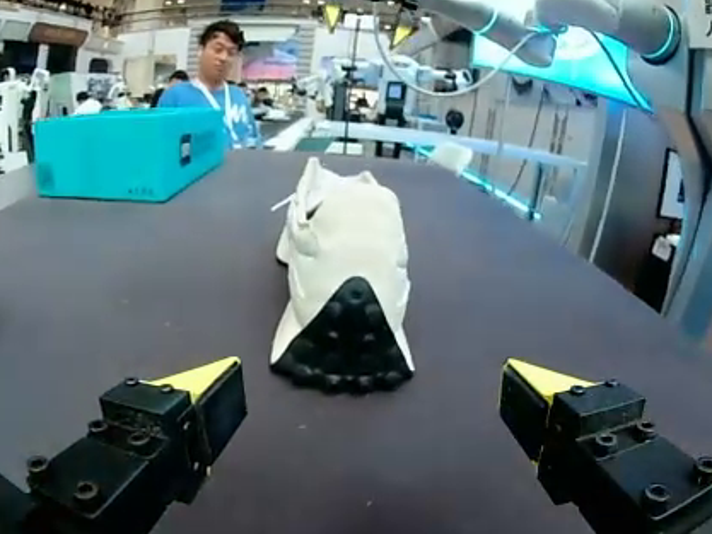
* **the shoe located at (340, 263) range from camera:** 187 mm
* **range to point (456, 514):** 139 mm
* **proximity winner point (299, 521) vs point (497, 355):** point (299, 521)
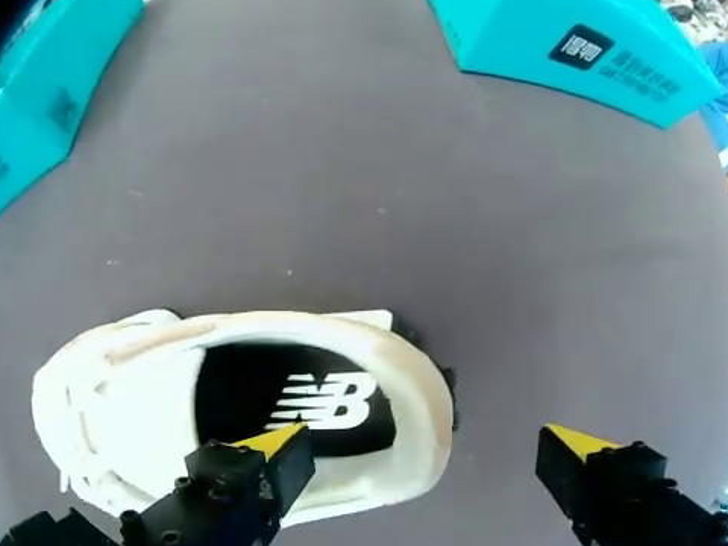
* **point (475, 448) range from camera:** 186 mm
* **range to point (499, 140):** 238 mm
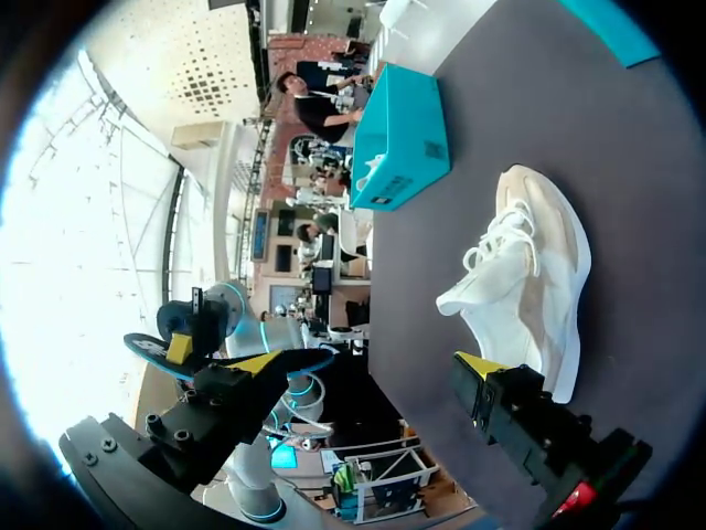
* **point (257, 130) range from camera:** 5837 mm
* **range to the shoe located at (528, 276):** 159 mm
